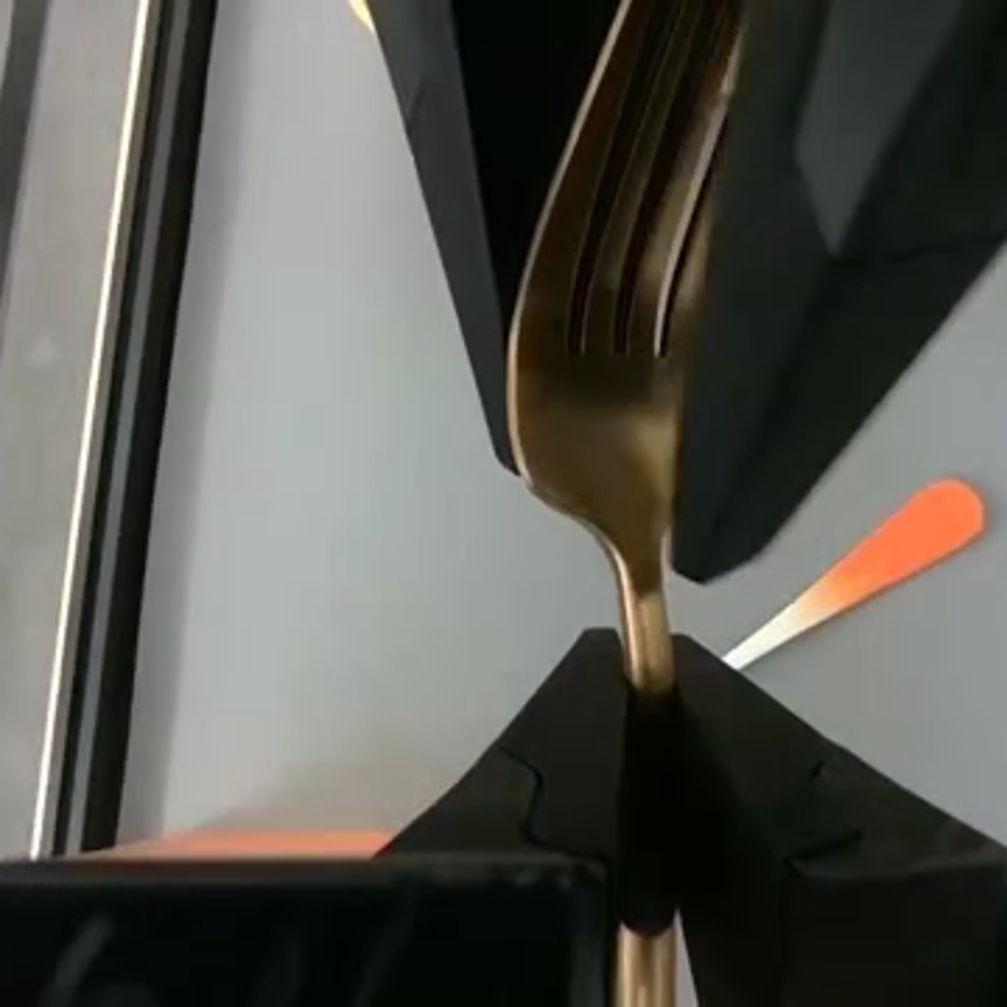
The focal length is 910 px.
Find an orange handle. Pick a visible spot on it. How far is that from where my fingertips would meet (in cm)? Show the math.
Where the fingertips would meet: at (640, 669), depth ≈ 11.0 cm
Orange handle: at (930, 530), depth ≈ 26.8 cm
Ahead = object depth - fingertip depth = 26.8 - 11.0 = 15.8 cm
Right of the fingertips ≈ 10.1 cm
Down from the fingertips ≈ -1.4 cm
Total distance = sqrt(ahead^2 + right^2 + down^2) = sqrt(15.8^2 + 10.1^2 + (-1.4)^2) = 18.8 cm
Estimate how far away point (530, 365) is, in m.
0.09
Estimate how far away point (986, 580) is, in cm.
26.6
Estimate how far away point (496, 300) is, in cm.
8.6
